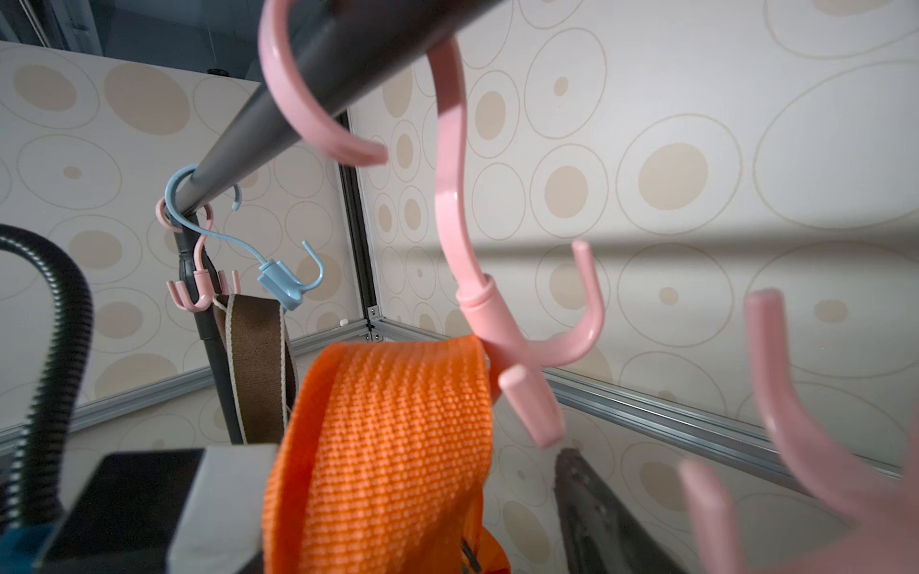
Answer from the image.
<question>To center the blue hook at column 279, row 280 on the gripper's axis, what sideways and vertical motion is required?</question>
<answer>left 14.7 centimetres, down 2.5 centimetres</answer>
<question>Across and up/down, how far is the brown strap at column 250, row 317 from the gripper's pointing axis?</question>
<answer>left 15.5 centimetres, down 3.8 centimetres</answer>
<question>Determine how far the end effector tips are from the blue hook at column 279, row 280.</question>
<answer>22.6 centimetres</answer>
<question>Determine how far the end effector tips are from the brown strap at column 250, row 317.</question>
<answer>21.1 centimetres</answer>
